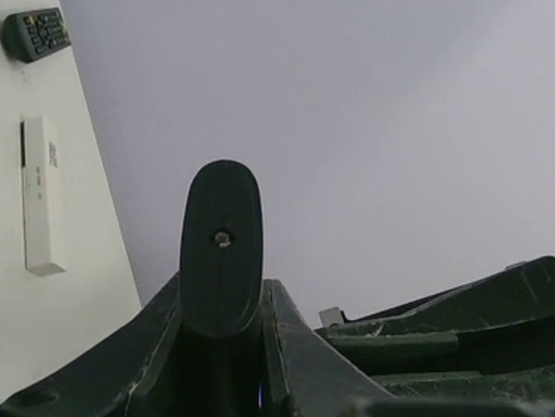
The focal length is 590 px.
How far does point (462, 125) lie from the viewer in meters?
0.816

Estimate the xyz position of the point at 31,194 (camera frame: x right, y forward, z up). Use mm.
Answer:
(-222, 517, 13)

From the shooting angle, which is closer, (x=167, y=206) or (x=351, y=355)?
(x=351, y=355)

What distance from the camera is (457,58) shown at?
0.804 meters

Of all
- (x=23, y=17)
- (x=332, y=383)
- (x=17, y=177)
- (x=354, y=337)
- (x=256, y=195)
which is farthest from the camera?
(x=23, y=17)

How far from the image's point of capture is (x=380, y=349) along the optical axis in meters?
0.176

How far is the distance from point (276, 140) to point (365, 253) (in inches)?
7.99

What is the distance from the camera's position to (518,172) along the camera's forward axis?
2.713ft

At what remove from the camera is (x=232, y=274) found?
0.096m

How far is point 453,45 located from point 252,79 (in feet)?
0.900

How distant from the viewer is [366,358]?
0.581 ft

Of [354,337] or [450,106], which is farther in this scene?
[450,106]

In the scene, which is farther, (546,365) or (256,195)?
(546,365)

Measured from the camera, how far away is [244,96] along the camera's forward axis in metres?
0.802

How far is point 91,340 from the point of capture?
602 millimetres

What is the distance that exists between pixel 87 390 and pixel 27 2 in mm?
666

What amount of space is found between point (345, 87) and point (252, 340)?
74.0cm

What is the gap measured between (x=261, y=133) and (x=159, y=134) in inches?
5.50

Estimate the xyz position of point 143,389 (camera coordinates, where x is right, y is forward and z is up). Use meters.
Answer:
(-0.018, 0.075, -0.024)

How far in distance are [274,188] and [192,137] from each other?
0.437 feet

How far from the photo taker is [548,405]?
0.034m

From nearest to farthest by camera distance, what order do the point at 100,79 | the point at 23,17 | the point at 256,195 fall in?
the point at 256,195, the point at 23,17, the point at 100,79

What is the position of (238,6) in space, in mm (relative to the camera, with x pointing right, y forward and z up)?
(-52, 788, 270)
